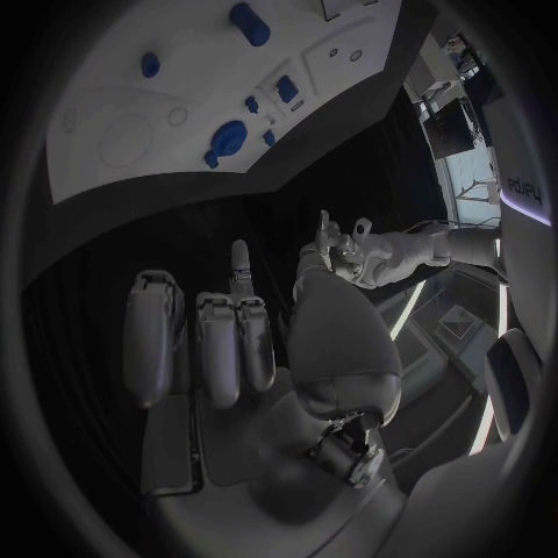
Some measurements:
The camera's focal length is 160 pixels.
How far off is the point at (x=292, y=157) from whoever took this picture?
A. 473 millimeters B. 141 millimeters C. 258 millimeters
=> A
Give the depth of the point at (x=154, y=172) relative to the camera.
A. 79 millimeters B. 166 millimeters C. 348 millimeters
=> B
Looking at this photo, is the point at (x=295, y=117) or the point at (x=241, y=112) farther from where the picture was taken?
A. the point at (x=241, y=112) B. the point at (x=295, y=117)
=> B
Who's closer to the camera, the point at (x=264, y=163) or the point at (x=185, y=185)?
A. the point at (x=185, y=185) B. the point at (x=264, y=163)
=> A
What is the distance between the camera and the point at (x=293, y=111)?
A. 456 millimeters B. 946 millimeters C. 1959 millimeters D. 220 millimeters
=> D
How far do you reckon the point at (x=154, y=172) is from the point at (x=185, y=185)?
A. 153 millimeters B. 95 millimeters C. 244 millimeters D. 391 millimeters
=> B
